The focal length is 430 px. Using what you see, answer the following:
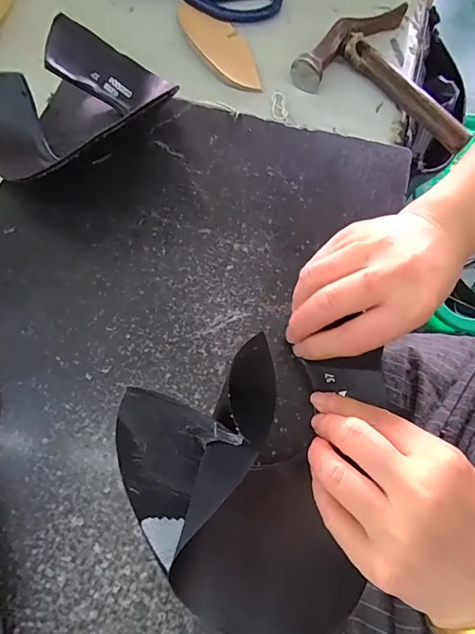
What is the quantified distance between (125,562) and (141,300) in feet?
0.51

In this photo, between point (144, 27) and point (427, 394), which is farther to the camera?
point (144, 27)

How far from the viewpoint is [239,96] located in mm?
413

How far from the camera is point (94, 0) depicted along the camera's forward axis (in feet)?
1.50

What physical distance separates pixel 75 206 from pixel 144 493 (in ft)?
0.69

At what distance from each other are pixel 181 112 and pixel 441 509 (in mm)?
337

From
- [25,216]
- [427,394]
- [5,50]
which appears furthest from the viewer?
[5,50]

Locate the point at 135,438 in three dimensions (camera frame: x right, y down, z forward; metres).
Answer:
(-0.053, 0.064, 0.224)

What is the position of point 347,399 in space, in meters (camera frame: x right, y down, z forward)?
(0.065, 0.049, 0.248)

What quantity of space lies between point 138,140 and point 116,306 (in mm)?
143

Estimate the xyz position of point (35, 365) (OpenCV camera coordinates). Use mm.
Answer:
(-128, 31, 273)

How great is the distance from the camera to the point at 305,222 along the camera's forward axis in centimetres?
31.8

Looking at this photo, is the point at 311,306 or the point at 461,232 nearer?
the point at 311,306

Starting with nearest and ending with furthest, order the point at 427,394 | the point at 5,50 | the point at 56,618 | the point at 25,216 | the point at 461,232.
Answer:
1. the point at 56,618
2. the point at 461,232
3. the point at 25,216
4. the point at 427,394
5. the point at 5,50

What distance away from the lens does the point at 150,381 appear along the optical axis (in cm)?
26.9

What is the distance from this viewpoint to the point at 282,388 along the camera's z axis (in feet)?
0.88

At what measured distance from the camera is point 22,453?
252 mm

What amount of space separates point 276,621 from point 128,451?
0.364 feet

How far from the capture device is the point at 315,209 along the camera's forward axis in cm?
32.3

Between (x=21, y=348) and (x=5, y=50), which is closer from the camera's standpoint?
(x=21, y=348)

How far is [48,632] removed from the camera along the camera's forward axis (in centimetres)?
21.7

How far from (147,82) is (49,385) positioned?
252 millimetres

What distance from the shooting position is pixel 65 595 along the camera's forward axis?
224 millimetres
